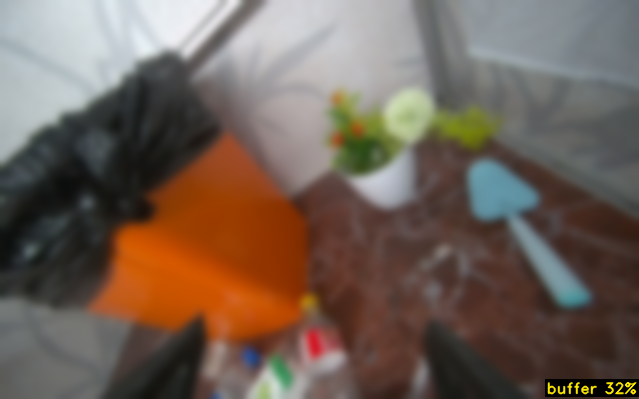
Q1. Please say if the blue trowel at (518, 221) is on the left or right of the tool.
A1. right

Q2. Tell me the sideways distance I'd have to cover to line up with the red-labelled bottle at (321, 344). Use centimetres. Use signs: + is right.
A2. +1.6

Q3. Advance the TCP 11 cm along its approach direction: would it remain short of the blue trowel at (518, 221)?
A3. Yes.

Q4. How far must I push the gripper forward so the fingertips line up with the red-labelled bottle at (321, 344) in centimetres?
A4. 12.3

